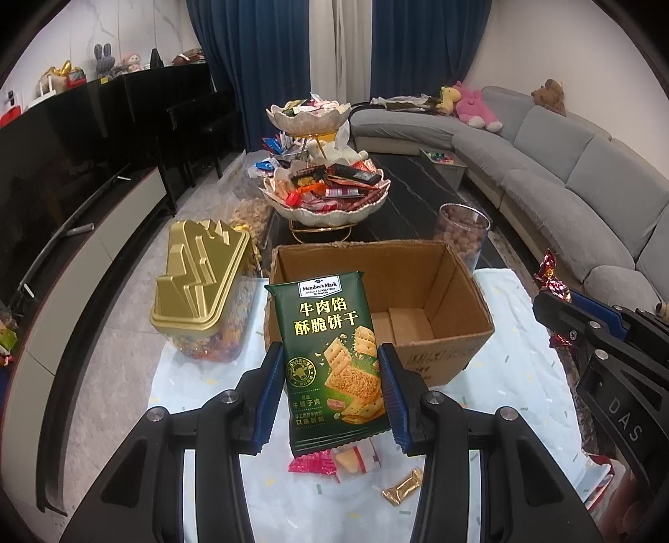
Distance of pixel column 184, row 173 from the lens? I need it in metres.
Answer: 1.66m
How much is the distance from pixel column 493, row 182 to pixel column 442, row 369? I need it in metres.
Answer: 1.39m
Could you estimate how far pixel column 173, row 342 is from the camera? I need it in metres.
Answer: 0.34m
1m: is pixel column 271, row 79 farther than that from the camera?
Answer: Yes
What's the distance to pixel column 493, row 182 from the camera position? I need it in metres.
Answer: 1.19m
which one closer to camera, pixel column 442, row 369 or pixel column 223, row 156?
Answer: Pixel column 442, row 369
